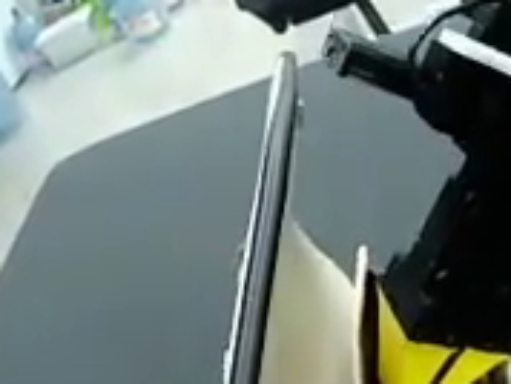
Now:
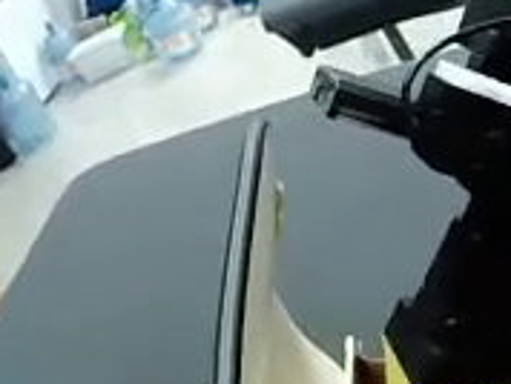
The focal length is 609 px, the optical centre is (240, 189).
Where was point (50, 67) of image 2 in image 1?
[18, 53]
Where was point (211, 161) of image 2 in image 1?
[192, 145]
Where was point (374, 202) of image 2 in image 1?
[362, 181]
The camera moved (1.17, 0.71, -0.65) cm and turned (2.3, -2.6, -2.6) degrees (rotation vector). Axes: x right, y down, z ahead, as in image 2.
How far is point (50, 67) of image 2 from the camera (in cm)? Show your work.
Same point in image 1: (18, 53)
Lens distortion: too large to triangulate
Estimated depth ≈ 422.9 cm
